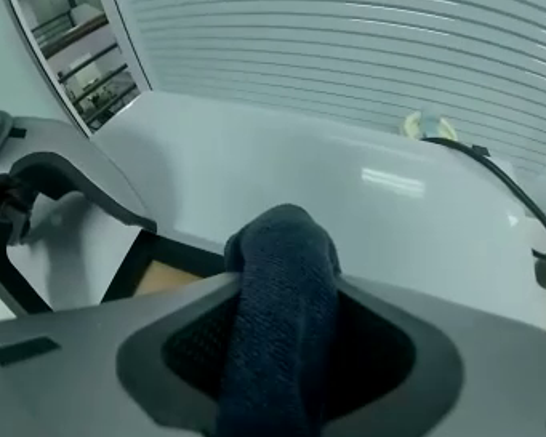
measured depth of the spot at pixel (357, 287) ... 94 millimetres.
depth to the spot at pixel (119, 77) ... 1556 millimetres.
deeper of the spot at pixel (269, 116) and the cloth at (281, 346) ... The spot at pixel (269, 116).
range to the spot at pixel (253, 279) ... 93 millimetres.
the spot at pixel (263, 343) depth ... 79 millimetres.
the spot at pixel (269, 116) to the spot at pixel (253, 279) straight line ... 175 millimetres.
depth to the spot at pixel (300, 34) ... 296 millimetres.
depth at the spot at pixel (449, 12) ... 186 millimetres.
